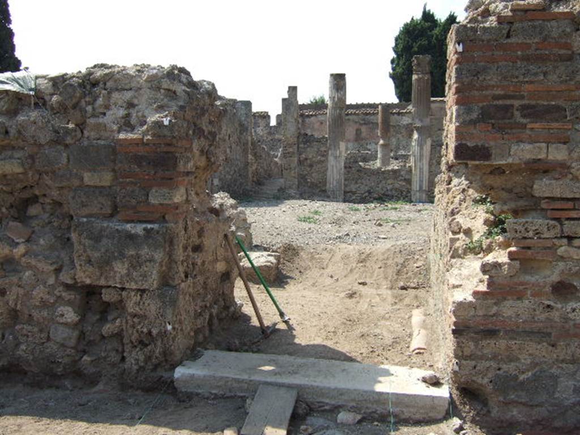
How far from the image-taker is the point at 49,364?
13.9 ft

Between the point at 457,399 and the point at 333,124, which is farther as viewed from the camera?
the point at 333,124

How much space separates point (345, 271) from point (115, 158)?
5048mm

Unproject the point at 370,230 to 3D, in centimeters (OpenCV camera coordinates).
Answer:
(158, 26, 1073)

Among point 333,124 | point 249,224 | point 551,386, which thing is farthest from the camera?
point 333,124

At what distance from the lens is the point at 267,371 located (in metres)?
4.01

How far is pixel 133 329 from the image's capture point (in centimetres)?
412

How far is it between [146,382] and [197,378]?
44cm

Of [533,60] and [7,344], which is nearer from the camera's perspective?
[533,60]

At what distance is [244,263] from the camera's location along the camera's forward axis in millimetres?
7719

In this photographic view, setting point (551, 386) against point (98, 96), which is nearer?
point (551, 386)

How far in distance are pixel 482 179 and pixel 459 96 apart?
0.65 meters

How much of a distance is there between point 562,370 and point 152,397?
2836 mm

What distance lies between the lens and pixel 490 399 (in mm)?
3621

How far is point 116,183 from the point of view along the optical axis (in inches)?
163

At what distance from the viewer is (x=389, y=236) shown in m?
10.0

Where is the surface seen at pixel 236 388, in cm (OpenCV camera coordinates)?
(-38, 122, 389)

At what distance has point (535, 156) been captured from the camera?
3.60 m

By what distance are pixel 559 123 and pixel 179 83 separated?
2.72 metres

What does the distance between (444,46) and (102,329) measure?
1307 inches

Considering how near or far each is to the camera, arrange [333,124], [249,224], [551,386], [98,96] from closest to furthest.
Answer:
[551,386] → [98,96] → [249,224] → [333,124]

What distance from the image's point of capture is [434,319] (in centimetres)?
539

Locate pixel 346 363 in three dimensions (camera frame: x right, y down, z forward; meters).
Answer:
(0.43, 1.11, 4.16)
